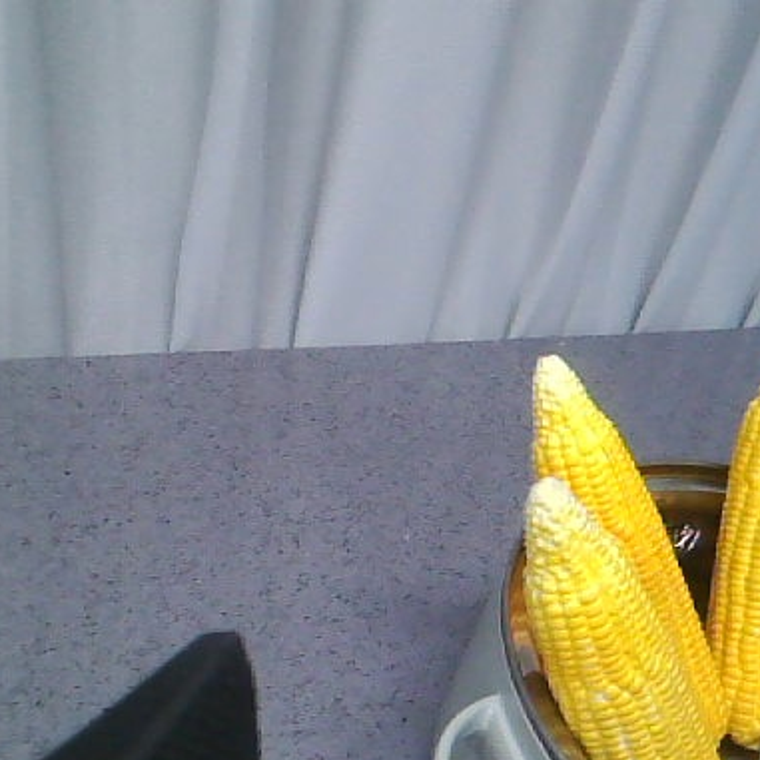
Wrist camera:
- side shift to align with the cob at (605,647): right by 2.7 cm
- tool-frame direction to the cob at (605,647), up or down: down
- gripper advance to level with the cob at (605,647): 17.5 cm
